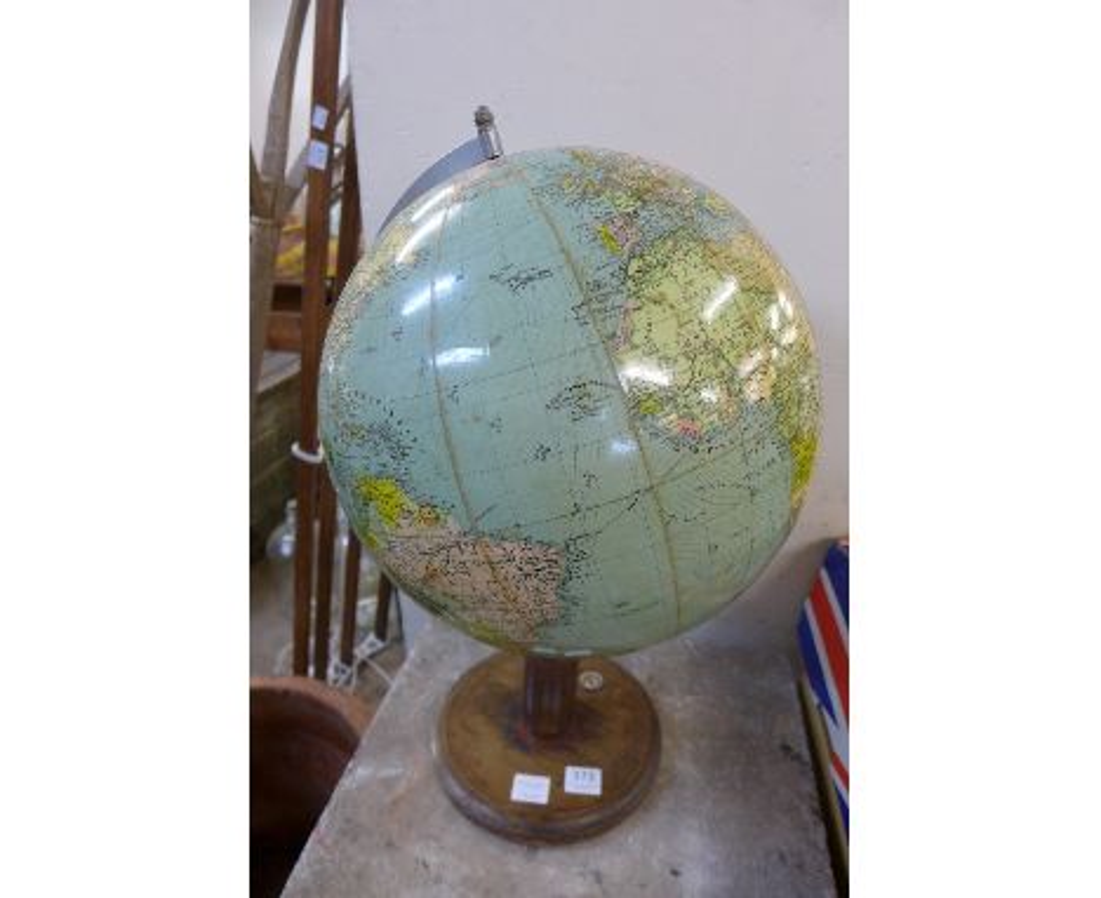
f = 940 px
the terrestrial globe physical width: 30.0 centimeters
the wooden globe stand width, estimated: 15.5 centimeters
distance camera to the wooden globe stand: 78.8 centimeters
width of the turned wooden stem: 4.1 centimeters
